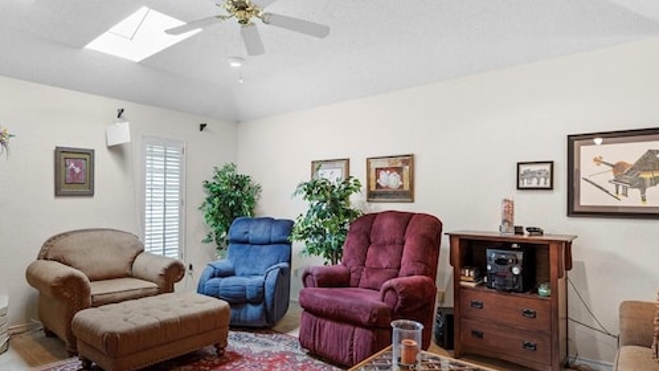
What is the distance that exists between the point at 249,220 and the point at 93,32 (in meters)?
2.39

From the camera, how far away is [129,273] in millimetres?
3988

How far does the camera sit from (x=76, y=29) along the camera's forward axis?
3105mm

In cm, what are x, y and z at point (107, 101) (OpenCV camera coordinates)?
(-244, -92, 430)

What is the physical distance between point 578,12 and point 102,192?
4590 mm

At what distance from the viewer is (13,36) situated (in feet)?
10.4

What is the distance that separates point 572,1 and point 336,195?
2393 millimetres

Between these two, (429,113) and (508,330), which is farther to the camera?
(429,113)

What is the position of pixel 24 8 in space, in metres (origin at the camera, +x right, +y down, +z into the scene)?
(-2.15, -1.25, 2.74)

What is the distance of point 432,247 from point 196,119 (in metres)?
3.46

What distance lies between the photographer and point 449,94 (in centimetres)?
378

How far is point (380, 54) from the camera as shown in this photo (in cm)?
359

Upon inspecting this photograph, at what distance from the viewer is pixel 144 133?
4614mm

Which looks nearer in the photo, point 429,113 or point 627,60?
point 627,60

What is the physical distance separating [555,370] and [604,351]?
0.56 metres

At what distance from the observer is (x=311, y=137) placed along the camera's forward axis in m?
4.83

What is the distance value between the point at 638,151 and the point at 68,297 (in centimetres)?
437

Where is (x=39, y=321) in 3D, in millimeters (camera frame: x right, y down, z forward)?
(-2799, 1307, 3733)

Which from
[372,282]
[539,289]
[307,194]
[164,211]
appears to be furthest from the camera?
[164,211]

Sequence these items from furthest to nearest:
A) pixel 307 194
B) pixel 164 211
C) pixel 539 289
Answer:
pixel 164 211 > pixel 307 194 > pixel 539 289

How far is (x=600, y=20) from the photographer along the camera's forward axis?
9.08ft

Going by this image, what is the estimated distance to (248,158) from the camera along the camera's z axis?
5.51 metres

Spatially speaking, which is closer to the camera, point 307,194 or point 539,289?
point 539,289
